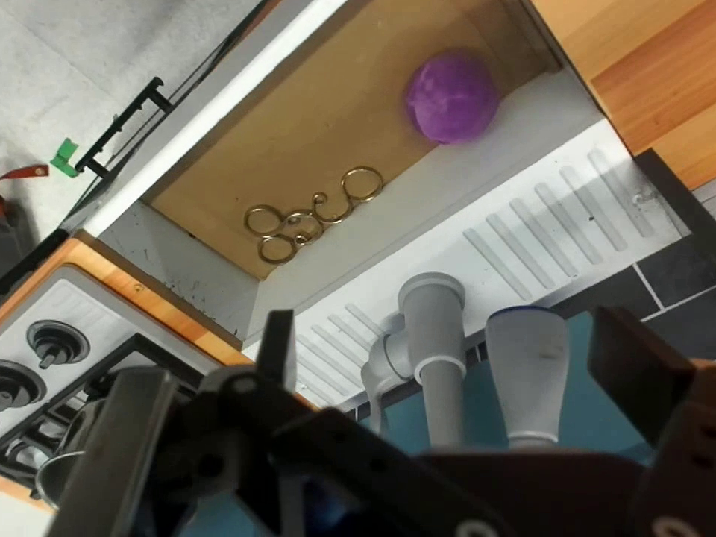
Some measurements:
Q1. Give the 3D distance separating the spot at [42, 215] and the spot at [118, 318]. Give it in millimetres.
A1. 803 millimetres

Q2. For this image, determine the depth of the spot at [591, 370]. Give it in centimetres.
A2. 16.5 centimetres

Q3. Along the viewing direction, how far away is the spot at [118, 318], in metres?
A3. 0.431 metres

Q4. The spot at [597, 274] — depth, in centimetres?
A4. 41.5 centimetres

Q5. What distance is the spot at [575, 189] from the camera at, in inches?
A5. 14.5 inches

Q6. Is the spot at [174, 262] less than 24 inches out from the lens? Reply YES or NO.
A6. YES

